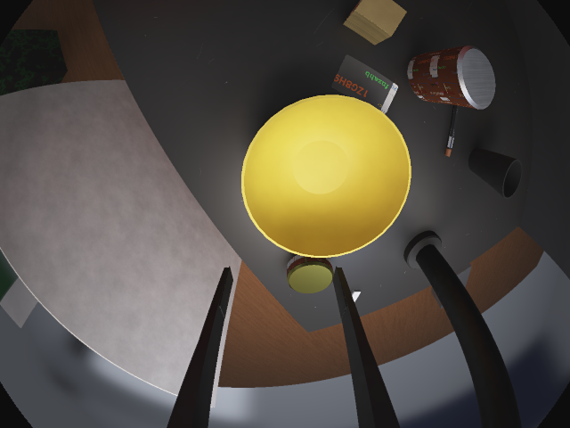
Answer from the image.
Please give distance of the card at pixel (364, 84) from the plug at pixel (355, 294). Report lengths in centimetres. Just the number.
40.7
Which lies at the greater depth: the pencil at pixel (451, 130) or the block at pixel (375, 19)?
pencil
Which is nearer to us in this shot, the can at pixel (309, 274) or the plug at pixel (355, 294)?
can
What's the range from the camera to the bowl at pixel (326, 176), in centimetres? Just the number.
28.5
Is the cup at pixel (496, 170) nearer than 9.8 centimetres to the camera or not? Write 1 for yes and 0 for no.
0
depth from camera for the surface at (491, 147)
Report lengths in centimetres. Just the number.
24.7
